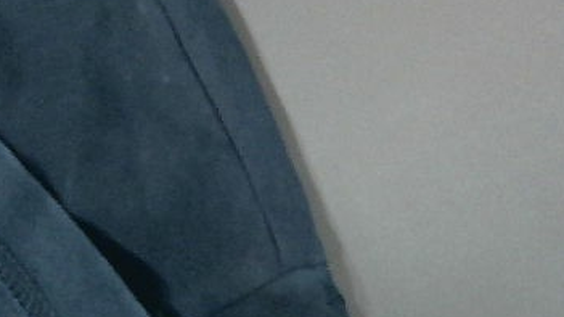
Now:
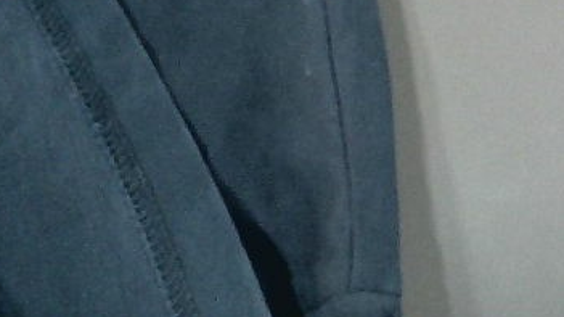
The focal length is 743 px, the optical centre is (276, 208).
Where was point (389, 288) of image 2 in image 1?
moved
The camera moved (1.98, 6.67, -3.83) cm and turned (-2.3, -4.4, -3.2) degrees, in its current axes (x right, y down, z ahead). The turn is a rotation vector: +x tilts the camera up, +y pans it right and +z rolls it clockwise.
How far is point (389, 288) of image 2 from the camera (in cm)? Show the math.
In image 1: it moved, so can't triangulate
Depth: about 17.6 cm
